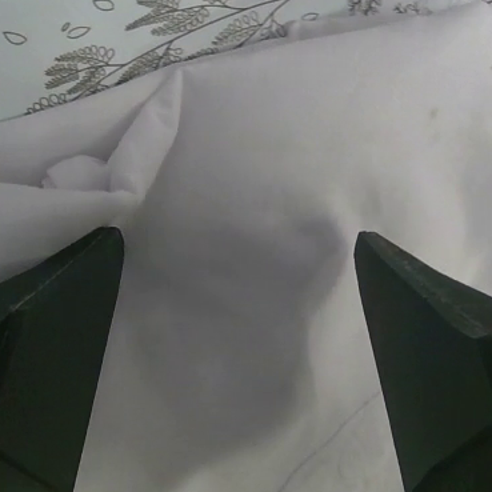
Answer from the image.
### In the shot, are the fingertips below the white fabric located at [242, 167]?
yes

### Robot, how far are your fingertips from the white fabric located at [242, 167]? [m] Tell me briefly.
roughly 0.023 m

